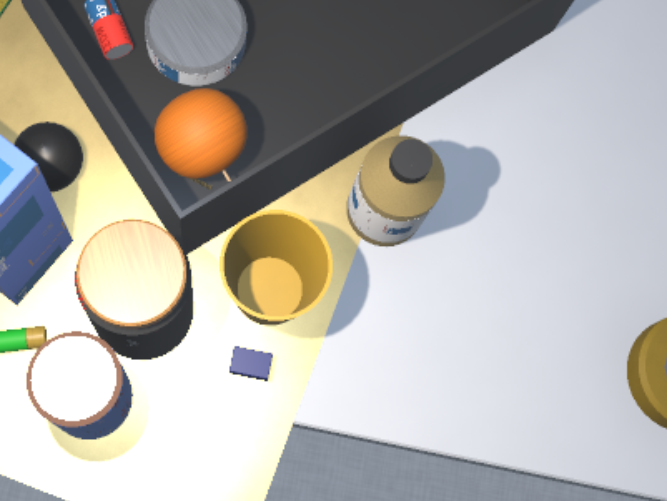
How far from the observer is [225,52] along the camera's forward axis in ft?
3.125

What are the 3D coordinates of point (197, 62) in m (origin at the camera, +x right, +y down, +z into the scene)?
(-0.112, -0.154, 0.948)

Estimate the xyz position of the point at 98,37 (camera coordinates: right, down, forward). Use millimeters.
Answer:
(-196, -178, 962)

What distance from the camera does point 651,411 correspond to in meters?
0.940

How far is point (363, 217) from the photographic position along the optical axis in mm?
919

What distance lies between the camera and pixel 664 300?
0.982 m

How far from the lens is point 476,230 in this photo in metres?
0.979

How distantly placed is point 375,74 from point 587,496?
95.5cm

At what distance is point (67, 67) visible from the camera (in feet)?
3.081

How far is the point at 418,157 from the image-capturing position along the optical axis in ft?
2.767

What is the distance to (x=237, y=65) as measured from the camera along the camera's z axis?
3.222 feet
